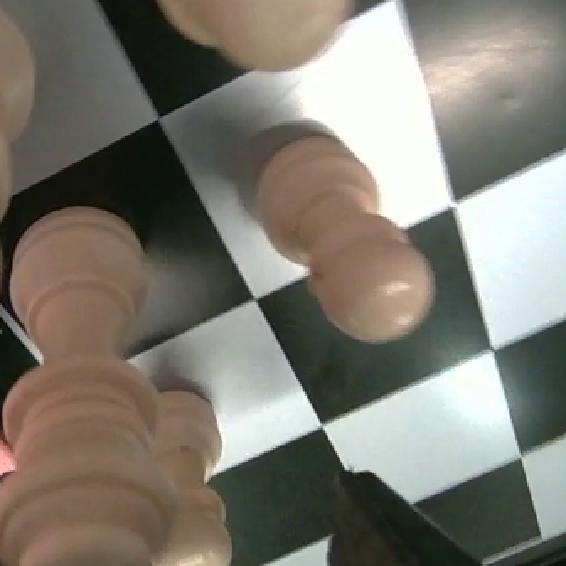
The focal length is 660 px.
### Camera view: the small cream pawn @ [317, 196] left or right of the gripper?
right

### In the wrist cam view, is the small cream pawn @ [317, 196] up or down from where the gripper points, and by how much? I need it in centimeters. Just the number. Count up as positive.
4.7

